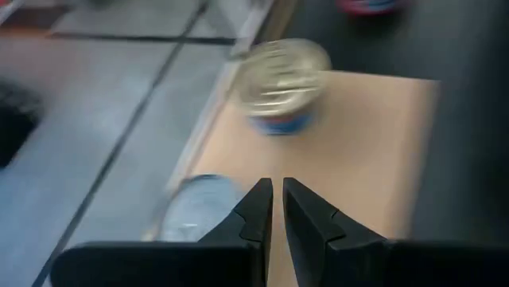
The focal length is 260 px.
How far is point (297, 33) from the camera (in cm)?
37.0
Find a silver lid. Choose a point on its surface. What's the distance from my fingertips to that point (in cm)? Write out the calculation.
Where the fingertips would meet: pixel (280, 191), depth ≈ 11.0 cm
Silver lid: pixel (281, 82), depth ≈ 22.5 cm
Ahead = object depth − fingertip depth = 22.5 − 11.0 = 11.5 cm
Right of the fingertips ≈ 1.2 cm
Down from the fingertips ≈ -7.5 cm
Distance = √(ahead² + right² + down²) = √(11.5² + 1.2² + (-7.5)²) = 13.8 cm
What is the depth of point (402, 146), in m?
0.212
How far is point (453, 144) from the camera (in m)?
0.237
